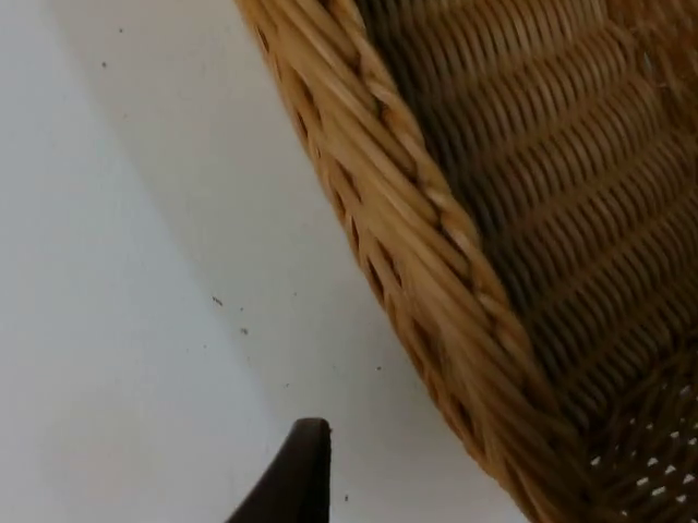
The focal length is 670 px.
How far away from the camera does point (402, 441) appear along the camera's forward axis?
0.212 meters

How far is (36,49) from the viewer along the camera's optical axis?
18.8cm

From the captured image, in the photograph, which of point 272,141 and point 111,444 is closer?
point 111,444

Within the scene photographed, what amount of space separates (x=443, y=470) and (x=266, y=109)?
129 millimetres

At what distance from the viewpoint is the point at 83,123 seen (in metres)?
0.189

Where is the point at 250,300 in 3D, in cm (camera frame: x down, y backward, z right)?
(0.8, -19.9, -3.1)

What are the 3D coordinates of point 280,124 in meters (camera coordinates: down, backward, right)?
(-0.048, -0.217, -0.023)

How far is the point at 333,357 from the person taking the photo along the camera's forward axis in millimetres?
207

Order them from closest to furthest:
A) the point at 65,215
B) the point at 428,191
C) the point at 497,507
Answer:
1. the point at 428,191
2. the point at 65,215
3. the point at 497,507

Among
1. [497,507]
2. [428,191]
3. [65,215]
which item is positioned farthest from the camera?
[497,507]

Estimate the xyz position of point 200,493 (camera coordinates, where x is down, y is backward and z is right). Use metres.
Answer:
(0.059, -0.181, -0.041)

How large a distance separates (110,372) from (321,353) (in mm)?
61

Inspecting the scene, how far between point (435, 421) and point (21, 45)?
0.544ft

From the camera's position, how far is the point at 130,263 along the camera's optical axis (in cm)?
18.6

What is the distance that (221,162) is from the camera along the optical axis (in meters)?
0.205

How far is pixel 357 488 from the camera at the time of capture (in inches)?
7.93

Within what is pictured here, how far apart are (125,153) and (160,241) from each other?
0.090 feet

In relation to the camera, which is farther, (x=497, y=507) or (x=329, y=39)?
(x=497, y=507)

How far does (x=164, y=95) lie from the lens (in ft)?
0.662

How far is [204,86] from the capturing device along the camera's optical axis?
20.8cm

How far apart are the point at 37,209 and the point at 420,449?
13.3cm

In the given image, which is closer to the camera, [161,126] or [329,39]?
[329,39]

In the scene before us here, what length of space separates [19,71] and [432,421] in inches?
6.29
